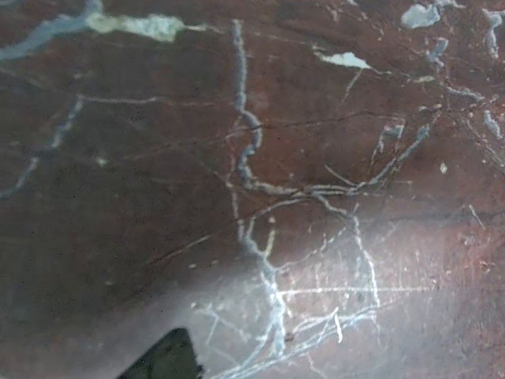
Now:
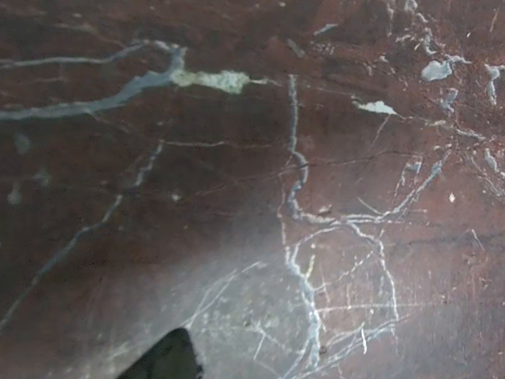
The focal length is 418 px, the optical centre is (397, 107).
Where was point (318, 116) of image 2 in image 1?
[271, 69]
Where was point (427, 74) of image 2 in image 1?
[408, 20]
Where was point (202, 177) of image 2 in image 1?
[132, 139]
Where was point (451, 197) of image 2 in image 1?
[443, 167]
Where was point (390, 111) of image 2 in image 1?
[362, 65]
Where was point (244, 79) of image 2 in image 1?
[178, 25]
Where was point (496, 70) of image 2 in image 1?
[497, 16]
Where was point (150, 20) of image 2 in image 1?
out of view
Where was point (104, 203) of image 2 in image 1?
[17, 166]
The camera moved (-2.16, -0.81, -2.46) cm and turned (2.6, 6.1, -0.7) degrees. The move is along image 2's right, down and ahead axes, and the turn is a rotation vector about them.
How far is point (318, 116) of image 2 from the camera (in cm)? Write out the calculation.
Same point in image 1: (271, 69)
Lens distortion: small
Corrected for the turn = (271, 69) rotated by (-2.6, -6.1, 0.7) degrees = (222, 85)
Shift in x = 222 - 318 = -96 px
Pixels from centre = 222 - 397 = -175 px
Depth = (focal length * move right - pixels from centre * move ahead) / shift = (418 * (-2.16) - (-175) * (-2.46)) / (-96) = (-902.88 - 430.5) / (-96) = -1333.38 / (-96) = 13.9 cm
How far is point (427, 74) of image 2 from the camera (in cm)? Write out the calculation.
Same point in image 1: (408, 20)
Lens distortion: small, but non-square pixels can throw off triangulation
Estimated depth: about 15.7 cm
